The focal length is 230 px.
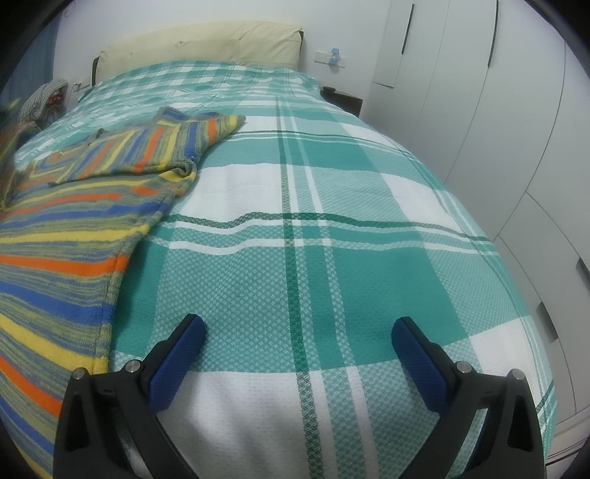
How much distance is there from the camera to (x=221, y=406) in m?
0.069

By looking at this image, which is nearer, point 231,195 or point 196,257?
point 196,257

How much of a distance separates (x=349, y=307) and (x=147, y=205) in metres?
0.148

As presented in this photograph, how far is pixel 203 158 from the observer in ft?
0.645

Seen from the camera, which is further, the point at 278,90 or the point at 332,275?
the point at 278,90

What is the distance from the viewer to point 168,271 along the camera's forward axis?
105 mm

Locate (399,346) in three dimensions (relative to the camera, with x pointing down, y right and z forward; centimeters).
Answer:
(4.3, 4.7, 9.2)

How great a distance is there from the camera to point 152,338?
80mm

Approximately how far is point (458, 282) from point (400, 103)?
4.737 ft

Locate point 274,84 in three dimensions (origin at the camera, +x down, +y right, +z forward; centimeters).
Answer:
(-77.3, -10.8, 82.9)

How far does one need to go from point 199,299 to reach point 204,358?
0.095 feet

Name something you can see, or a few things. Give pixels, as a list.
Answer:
- cream headboard [203,48]
- sweater [63,236]

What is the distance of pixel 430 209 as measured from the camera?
0.603ft

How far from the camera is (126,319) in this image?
0.082 meters

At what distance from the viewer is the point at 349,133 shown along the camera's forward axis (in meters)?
0.283

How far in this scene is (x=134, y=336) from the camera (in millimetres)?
78

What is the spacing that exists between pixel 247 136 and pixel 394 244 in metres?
0.205

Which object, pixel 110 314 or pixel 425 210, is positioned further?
pixel 425 210
